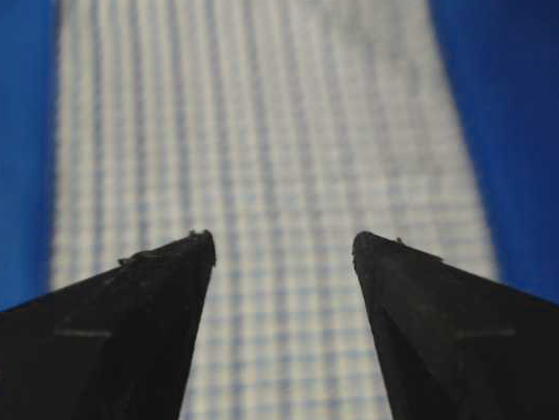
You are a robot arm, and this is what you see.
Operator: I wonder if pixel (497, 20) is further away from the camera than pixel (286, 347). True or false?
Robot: True
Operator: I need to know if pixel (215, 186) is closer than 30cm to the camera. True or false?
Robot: False
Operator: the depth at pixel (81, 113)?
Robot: Pixel (81, 113) is at a depth of 45.5cm.
